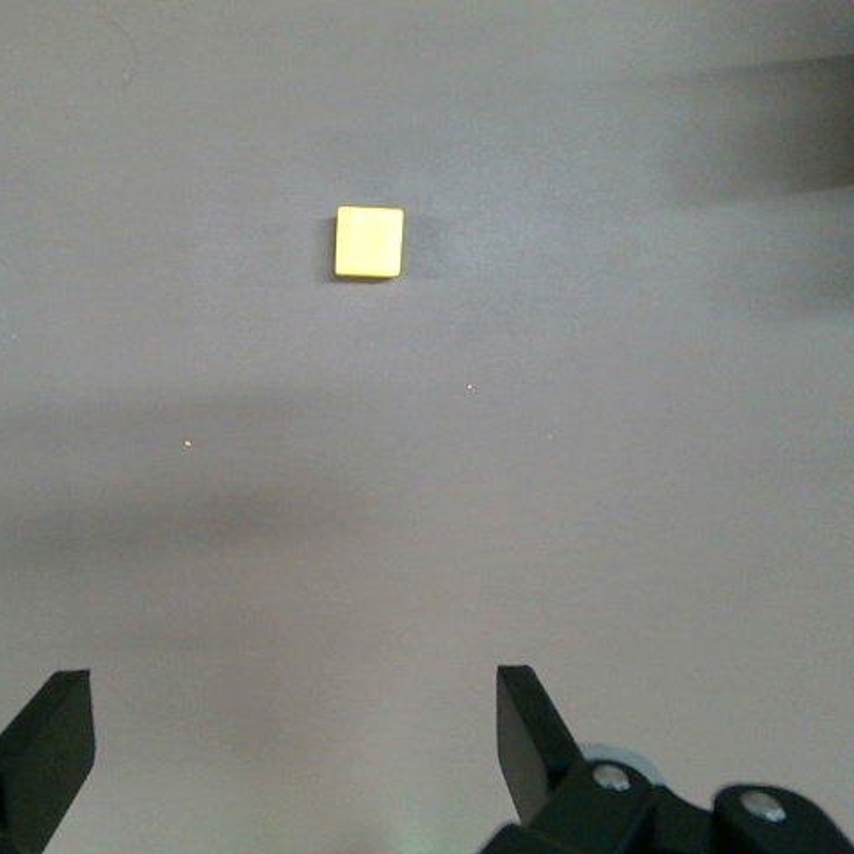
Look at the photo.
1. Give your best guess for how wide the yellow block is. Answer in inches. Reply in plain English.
For the yellow block, the width is 2 inches.
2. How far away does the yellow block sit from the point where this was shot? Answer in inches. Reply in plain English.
The yellow block appears at a camera distance of 20 inches.
